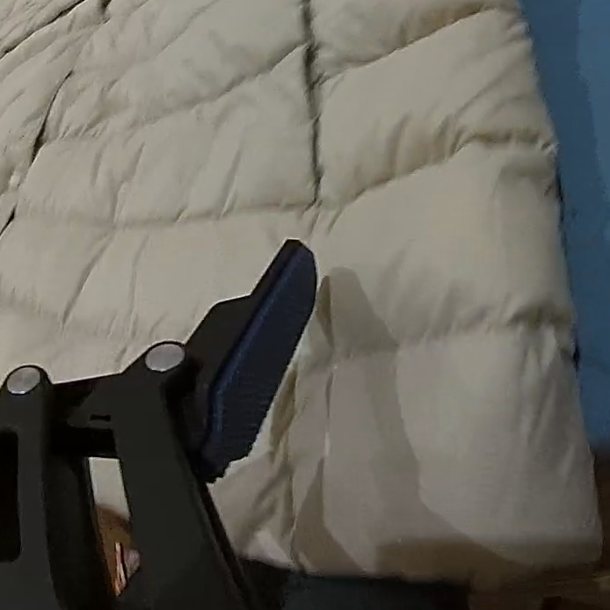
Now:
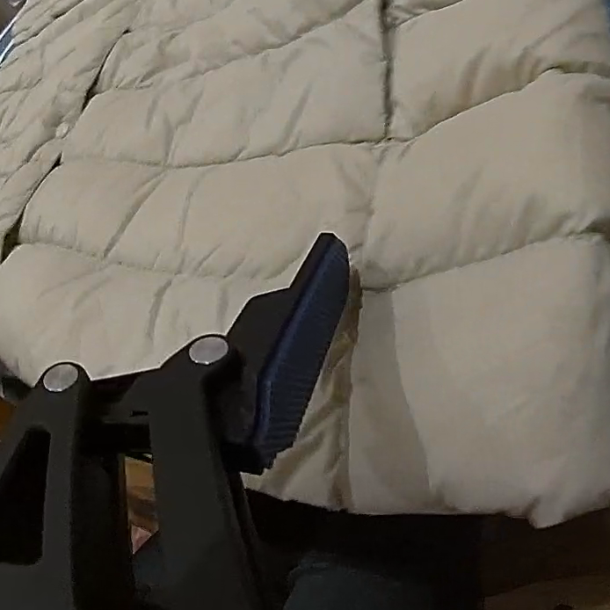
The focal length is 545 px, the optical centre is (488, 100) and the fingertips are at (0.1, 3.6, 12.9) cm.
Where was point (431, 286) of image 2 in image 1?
[363, 368]
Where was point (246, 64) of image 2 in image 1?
[182, 118]
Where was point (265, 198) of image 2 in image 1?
[206, 264]
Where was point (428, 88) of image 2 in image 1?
[354, 153]
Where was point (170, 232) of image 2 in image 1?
[122, 296]
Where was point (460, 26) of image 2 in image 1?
[384, 85]
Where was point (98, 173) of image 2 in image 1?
[51, 230]
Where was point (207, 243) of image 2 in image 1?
[156, 309]
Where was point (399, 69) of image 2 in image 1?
[325, 131]
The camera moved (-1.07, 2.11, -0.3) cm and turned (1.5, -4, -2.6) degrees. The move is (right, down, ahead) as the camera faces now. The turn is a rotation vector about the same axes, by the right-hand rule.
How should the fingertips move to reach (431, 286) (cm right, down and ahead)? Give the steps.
In image 1: (363, 368)
Lens distortion: too large to triangulate
Estimated depth: about 11.0 cm
Right of the camera: about -1.2 cm
Down from the camera: about 3.9 cm
From the fingertips = (right, down, depth) - fingertips = (-1.2, 3.9, 11.0) - (0.1, 3.6, 12.9) = (-1.3, 0.3, -1.9) cm
Between the fingers? yes
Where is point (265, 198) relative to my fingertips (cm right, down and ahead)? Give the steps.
In image 1: (206, 264)
Lens distortion: too large to triangulate
Estimated depth: about 14.1 cm
Right of the camera: about -6.2 cm
Down from the camera: about 2.7 cm
From the fingertips = (right, down, depth) - fingertips = (-6.2, 2.7, 14.1) - (0.1, 3.6, 12.9) = (-6.3, -0.9, 1.2) cm
Between the fingers? no
